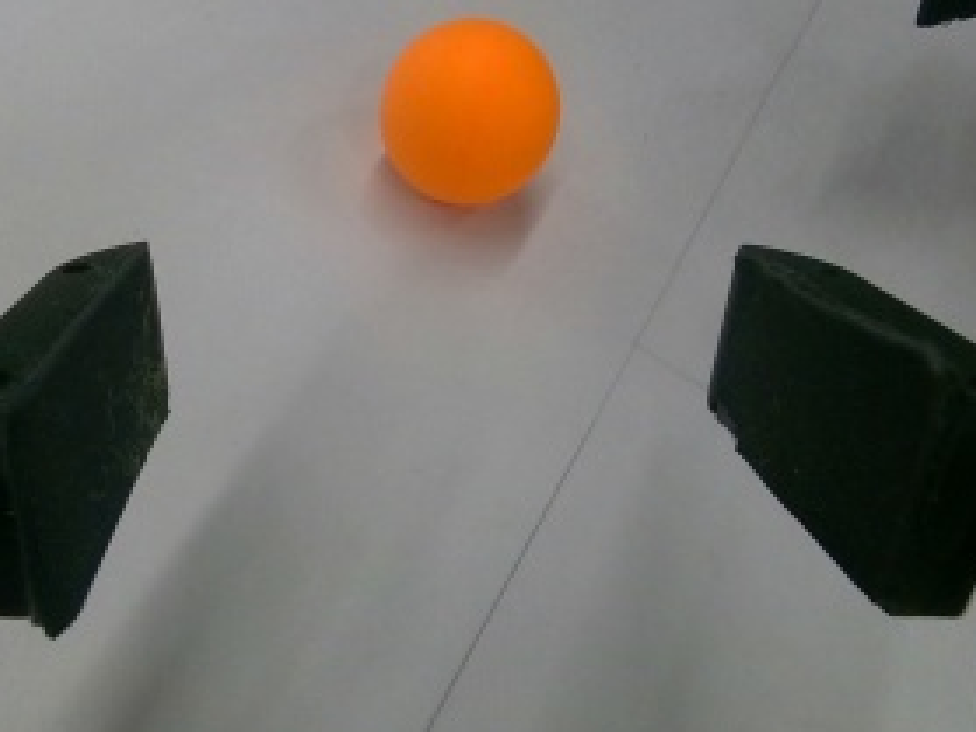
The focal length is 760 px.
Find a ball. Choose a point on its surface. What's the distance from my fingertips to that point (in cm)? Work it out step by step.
Where the fingertips would meet: at (424, 324), depth ≈ 10.8 cm
Ball: at (474, 106), depth ≈ 15.4 cm
Ahead = object depth - fingertip depth = 15.4 - 10.8 = 4.6 cm
Right of the fingertips ≈ 1.2 cm
Down from the fingertips ≈ -4.6 cm
Total distance = √(ahead² + right² + down²) = √(4.6² + 1.2² + (-4.6)²) = 6.6 cm
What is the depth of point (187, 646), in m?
0.128
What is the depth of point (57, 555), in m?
0.080
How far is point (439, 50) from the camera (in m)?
0.156
